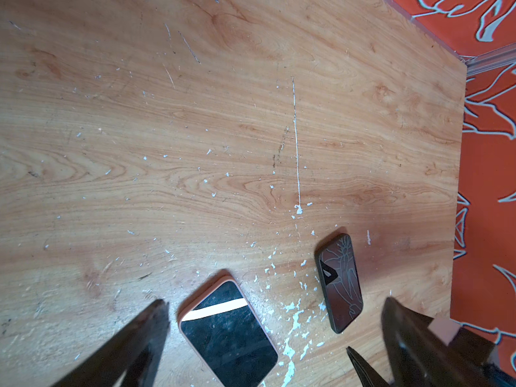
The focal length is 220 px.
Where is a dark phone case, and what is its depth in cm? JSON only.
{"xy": [334, 255], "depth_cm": 35.0}
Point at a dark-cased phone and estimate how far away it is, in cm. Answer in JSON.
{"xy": [220, 327], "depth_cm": 25.8}
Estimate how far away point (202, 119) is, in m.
0.24
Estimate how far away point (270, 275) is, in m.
0.30
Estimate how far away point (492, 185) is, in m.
0.59
